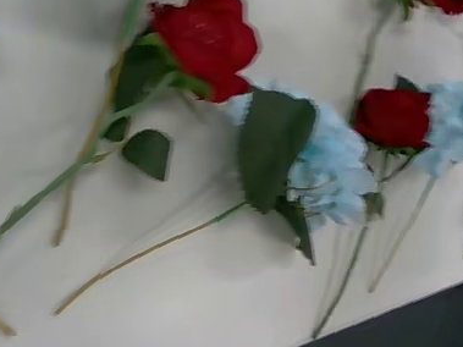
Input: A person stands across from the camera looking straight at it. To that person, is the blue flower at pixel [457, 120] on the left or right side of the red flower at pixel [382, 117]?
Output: left
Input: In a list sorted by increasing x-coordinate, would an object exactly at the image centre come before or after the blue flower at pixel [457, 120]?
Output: before
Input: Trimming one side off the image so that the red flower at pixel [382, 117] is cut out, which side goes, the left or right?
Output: right
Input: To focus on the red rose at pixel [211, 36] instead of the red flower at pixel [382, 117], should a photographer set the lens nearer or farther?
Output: nearer
